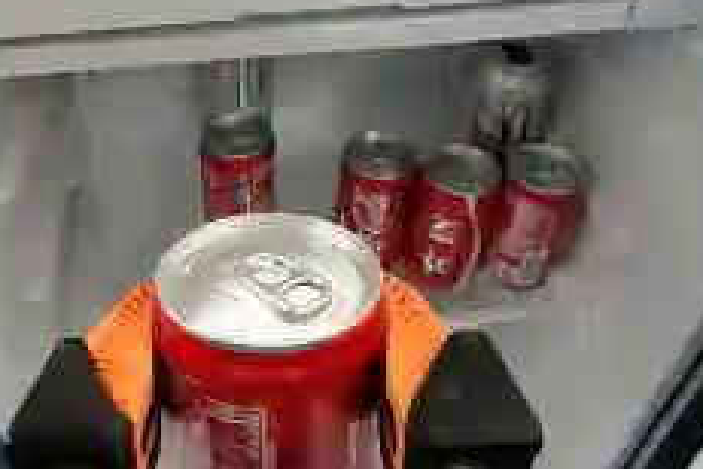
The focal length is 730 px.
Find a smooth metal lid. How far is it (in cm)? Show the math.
Pixel: (257, 284)
Opposite edges: (156, 283), (378, 283)
Apparent size = 378 - 156 = 222 px
Physical size ≈ 5.4 cm
Distance from the camera = focal length · physical size / apparent size = 730 · 5.4 / 222 = 17.8 cm
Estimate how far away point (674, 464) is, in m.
0.47
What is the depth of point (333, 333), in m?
0.17
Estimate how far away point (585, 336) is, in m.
0.54
